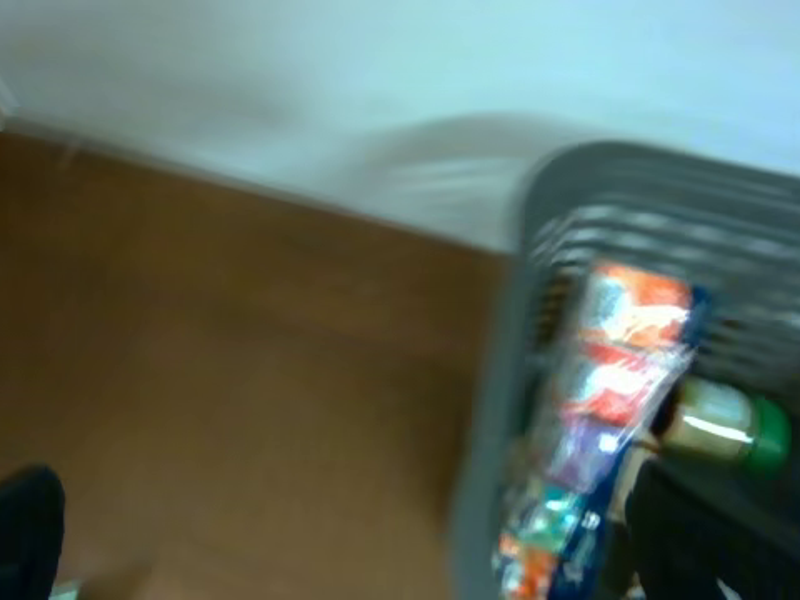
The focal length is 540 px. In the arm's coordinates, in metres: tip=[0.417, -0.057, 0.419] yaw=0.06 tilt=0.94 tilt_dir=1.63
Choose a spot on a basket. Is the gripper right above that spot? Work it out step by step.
Basket: at (734, 227)
Where the gripper would land: (355, 566)
Gap right in the picture ~ 0.235 m
Gap up in the picture ~ 0.188 m
Picture right, in the arm's axes = (cos(yaw), sin(yaw)) = (cos(0.06), sin(0.06)) = (0.998, 0.060)
Picture up, in the arm's axes = (-sin(yaw), cos(yaw)) = (-0.060, 0.998)
Move = gap right * picture right + gap up * picture up = 0.235 * (0.998, 0.060) + 0.188 * (-0.060, 0.998) = (0.223, 0.202) m
New position = tip + move = (0.417, -0.057) + (0.223, 0.202) = (0.640, 0.145) m
Length of the move = sqrt(0.223**2 + 0.202**2) = 0.301 m
Lined up (within 0.02 m)? 0.301 >= 0.02, so no
